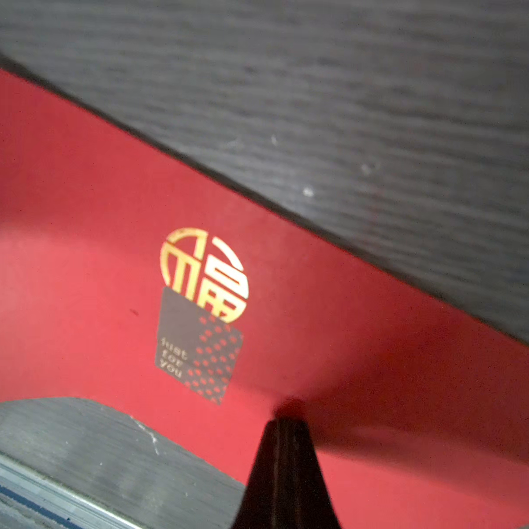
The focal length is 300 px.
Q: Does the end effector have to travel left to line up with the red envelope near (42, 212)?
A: Yes.
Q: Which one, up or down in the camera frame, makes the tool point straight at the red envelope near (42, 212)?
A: Up.
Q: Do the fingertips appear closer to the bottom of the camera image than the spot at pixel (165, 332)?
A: Yes.
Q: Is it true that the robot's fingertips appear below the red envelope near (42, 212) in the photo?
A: Yes.
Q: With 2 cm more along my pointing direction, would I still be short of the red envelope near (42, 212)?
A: No.
